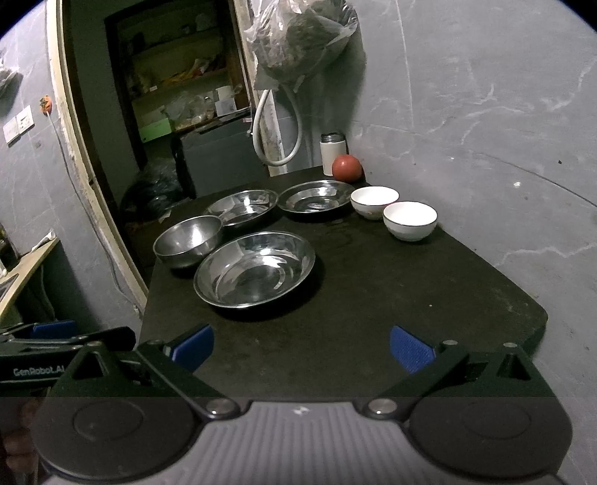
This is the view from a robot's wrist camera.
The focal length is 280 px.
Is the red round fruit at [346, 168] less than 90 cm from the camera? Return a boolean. True
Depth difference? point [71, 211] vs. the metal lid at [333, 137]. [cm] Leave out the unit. 11
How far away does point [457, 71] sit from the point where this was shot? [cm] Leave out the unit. 26
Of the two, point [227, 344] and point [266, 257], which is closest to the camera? point [227, 344]
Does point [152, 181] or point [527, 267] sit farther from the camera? point [152, 181]
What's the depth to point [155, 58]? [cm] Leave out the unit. 144
